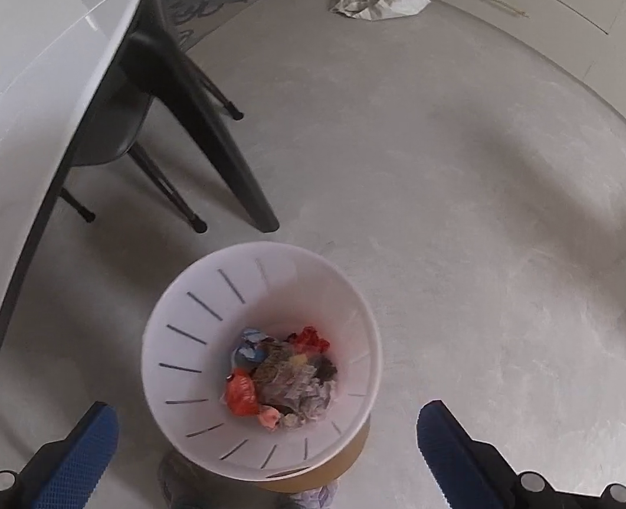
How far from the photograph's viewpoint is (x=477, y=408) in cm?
77.9

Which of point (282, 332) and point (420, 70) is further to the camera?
point (420, 70)

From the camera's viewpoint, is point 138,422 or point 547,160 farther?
point 547,160

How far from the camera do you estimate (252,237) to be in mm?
975

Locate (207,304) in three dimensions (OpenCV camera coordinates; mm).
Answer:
(-134, 63, 447)

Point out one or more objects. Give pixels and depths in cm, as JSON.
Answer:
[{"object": "bin", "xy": [179, 352], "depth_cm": 41.9}, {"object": "dark chair", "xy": [126, 116], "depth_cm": 62.0}]

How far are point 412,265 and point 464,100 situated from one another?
65.2 cm

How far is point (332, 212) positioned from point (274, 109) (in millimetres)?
432

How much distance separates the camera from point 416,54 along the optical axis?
1.200 meters

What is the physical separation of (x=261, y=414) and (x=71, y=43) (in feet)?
1.711

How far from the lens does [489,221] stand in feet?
3.112

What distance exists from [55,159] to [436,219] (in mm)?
920

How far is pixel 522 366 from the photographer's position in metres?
0.805

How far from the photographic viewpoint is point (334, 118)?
1102mm

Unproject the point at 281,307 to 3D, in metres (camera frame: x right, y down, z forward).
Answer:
(-0.046, 0.077, 0.530)

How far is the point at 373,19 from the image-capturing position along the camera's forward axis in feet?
4.231

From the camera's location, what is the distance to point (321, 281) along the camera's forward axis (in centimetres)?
41.7

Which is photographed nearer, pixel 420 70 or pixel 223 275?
pixel 223 275
